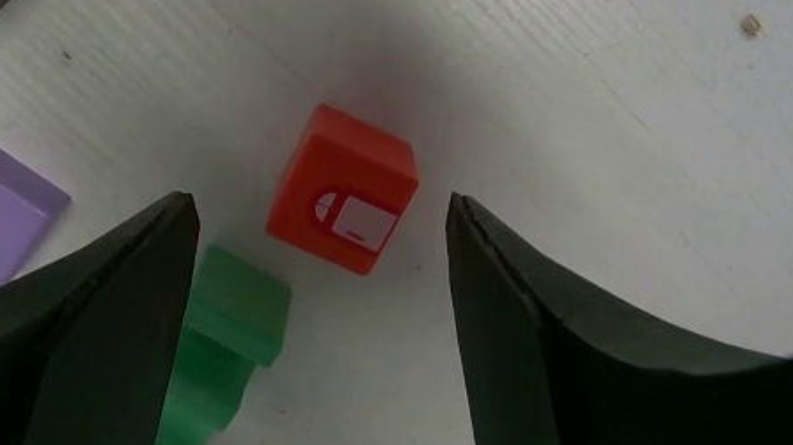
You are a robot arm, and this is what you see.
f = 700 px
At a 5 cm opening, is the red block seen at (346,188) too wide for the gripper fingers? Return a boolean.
false
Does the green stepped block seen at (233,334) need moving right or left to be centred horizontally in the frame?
right
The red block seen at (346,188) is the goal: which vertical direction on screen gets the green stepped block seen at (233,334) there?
up
